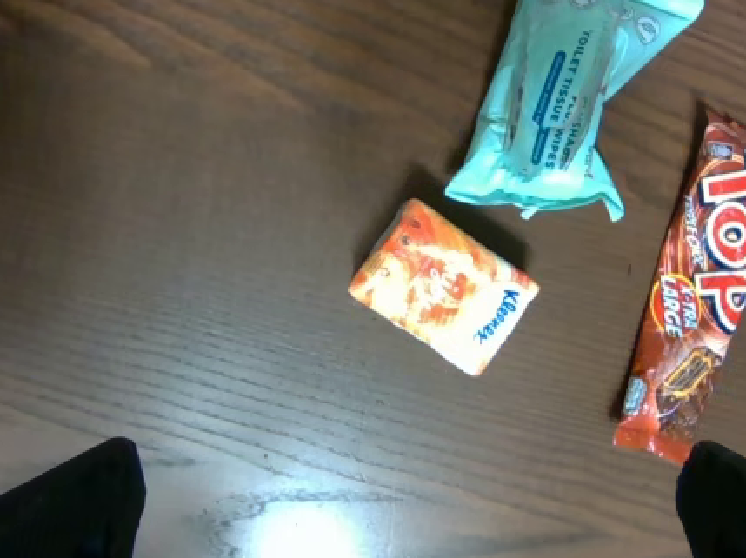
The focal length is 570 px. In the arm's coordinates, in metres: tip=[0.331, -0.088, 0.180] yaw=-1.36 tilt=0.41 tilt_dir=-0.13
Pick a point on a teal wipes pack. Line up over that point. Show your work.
Teal wipes pack: at (599, 19)
Spot straight below the gripper: (351, 314)
Gap right in the picture ≈ 0.103 m
Gap up in the picture ≈ 0.134 m
Picture right, in the arm's axes = (cos(yaw), sin(yaw)) = (cos(-1.36), sin(-1.36)) = (0.209, -0.978)
Picture up, in the arm's axes = (-sin(yaw), cos(yaw)) = (0.978, 0.209)
Move = gap right × picture right + gap up × picture up = 0.103 × (0.209, -0.978) + 0.134 × (0.978, 0.209) = (0.153, -0.073) m
Target = tip + move = (0.331, -0.088) + (0.153, -0.073) = (0.484, -0.161) m
Length of the move = √(0.153² + (-0.073)²) = 0.170 m
Already lined up (within 0.02 m)? 0.170 ≥ 0.02, so no
